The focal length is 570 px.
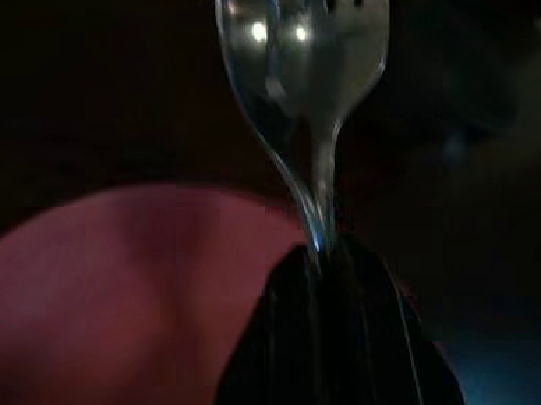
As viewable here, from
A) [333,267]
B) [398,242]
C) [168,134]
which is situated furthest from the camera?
[398,242]

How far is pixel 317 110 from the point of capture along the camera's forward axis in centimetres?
11.3

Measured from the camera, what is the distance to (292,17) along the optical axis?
0.112 metres

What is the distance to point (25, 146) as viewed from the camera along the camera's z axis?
0.705 feet

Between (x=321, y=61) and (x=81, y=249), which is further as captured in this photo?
(x=81, y=249)

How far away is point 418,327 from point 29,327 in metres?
0.144

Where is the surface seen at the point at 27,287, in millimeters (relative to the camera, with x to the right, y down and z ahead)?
(-78, 28, 188)

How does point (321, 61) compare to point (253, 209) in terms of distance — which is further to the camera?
point (253, 209)

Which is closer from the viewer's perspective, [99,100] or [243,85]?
[243,85]

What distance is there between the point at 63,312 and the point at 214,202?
7.2 centimetres

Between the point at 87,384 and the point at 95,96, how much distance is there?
0.387ft

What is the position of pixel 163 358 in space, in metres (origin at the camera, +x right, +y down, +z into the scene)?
(-0.037, 0.055, 0.206)

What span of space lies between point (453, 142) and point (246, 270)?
0.238 meters

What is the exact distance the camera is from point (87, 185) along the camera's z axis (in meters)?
0.220

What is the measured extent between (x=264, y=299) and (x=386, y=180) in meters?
0.271

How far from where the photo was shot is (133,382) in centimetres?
19.7

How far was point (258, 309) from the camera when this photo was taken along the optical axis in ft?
0.291

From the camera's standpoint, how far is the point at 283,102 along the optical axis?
11.3 centimetres

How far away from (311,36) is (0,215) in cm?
13.5

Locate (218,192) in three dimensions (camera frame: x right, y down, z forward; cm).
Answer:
(-2.1, -0.4, 23.8)

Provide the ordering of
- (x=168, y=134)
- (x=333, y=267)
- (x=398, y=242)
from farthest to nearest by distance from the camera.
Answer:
(x=398, y=242) > (x=168, y=134) > (x=333, y=267)

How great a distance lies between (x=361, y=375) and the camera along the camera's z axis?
0.241ft

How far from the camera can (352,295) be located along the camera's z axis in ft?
0.282
